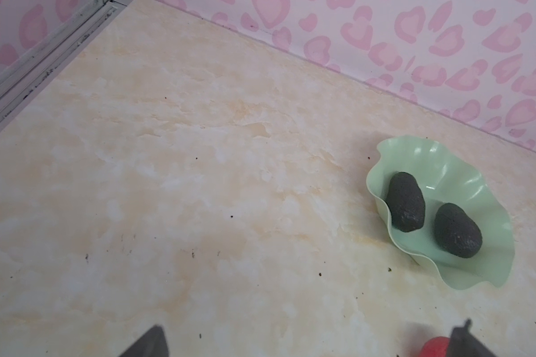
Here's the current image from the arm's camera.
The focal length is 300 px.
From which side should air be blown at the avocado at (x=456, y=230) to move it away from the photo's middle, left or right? Left
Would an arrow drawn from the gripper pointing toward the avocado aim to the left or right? Right
